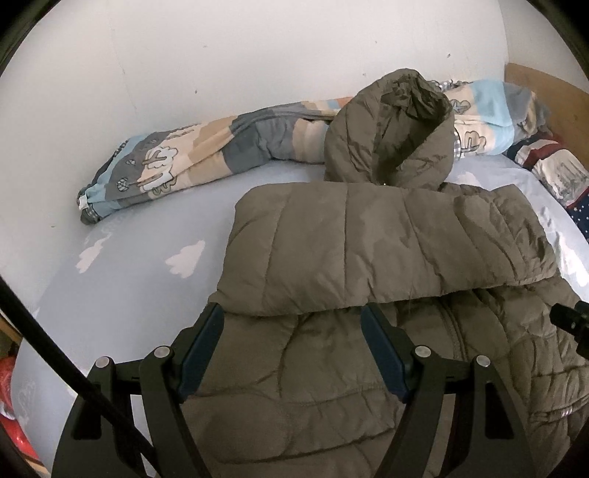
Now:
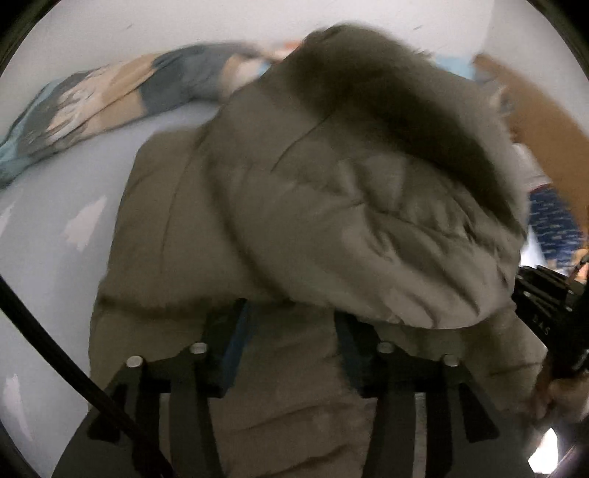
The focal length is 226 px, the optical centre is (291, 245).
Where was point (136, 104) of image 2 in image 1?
[220, 164]
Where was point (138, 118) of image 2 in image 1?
[224, 176]
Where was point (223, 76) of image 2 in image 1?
[294, 138]
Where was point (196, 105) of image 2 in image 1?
[274, 164]
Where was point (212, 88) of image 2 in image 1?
[286, 149]
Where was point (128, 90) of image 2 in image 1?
[212, 152]
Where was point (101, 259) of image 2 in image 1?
[206, 287]
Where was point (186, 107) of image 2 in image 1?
[266, 166]
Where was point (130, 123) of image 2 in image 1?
[217, 180]
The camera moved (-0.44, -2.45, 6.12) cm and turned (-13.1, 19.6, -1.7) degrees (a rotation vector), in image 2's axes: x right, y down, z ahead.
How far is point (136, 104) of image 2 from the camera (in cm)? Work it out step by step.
Match in image 1: (220, 164)
Lens distortion: too large to triangulate
Depth: about 32.3 cm
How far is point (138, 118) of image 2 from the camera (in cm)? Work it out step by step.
Match in image 1: (224, 176)
Lens distortion: too large to triangulate
Depth: about 35.5 cm
